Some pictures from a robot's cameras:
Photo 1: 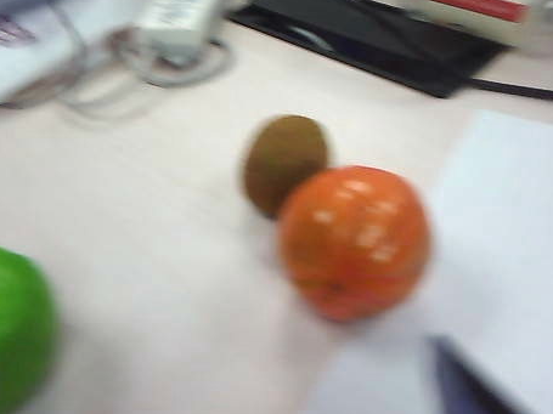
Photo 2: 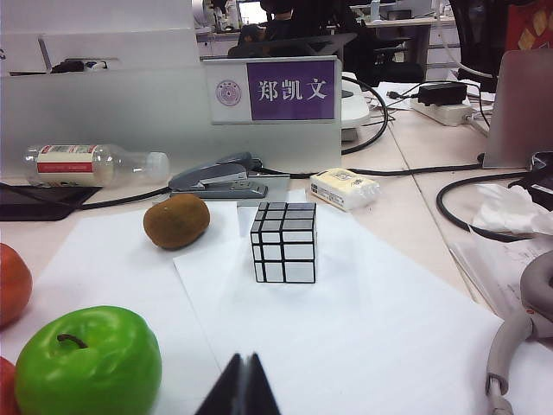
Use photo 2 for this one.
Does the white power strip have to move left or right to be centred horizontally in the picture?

left

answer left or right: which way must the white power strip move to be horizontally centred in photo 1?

right

